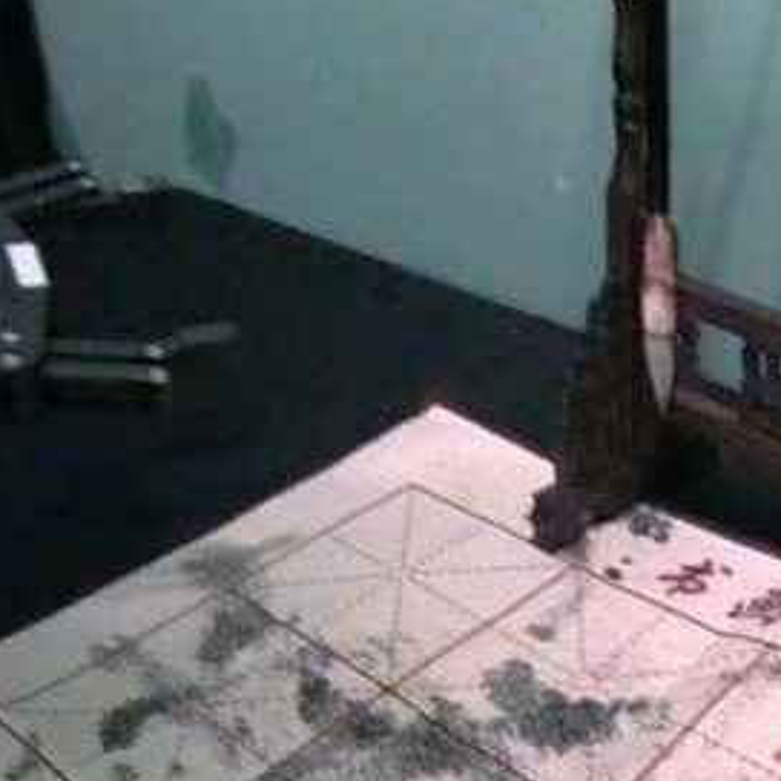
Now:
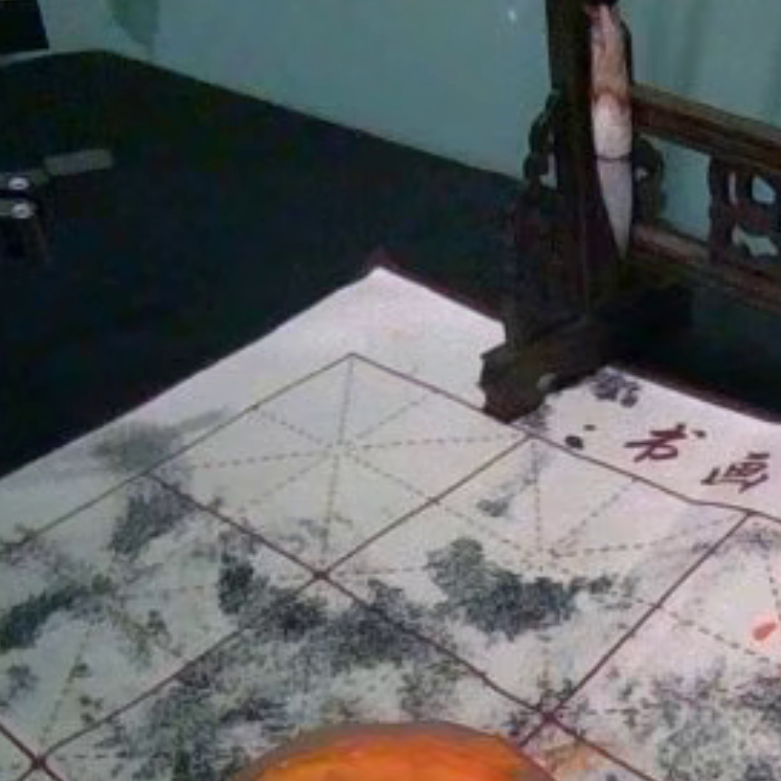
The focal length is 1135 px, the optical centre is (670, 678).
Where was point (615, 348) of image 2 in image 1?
[649, 488]
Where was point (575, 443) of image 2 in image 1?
[614, 575]
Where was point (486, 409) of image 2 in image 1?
[534, 540]
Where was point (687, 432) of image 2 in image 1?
[714, 568]
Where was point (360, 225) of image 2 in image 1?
[416, 364]
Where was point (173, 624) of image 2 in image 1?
[258, 730]
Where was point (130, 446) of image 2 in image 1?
[214, 564]
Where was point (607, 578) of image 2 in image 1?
[643, 701]
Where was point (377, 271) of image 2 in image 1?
[434, 409]
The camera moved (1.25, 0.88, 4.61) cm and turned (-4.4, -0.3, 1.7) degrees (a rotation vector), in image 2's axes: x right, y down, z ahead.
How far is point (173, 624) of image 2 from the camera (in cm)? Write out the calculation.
Same point in image 1: (258, 730)
Lens distortion: small
Corrected for the turn = (258, 730) rotated by (4.4, 0.3, -1.7) degrees = (266, 655)
Parallax in x = 266 − 173 = 93 px
Pixels from centre = 266 − 670 = -404 px
Depth = (focal length × move right − pixels from centre × move ahead) / parallax = (1135 × 1.25 − (-404) × 4.61) / 93 = (1418.75 − (-1862.44)) / 93 = 3281.19 / 93 = 35.3 cm
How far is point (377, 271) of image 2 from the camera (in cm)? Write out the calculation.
Same point in image 1: (434, 409)
Lens distortion: small
Corrected for the turn = (434, 409) rotated by (4.4, 0.3, -1.7) degrees = (426, 323)
Parallax in y = 323 − 271 = 52 px
Pixels from centre = 323 − 678 = -355 px
Depth = (focal length × move down − pixels from centre × move ahead) / parallax = (1135 × 0.88 − (-355) × 4.61) / 52 = (998.8 − (-1636.55)) / 52 = 2635.35 / 52 = 50.7 cm
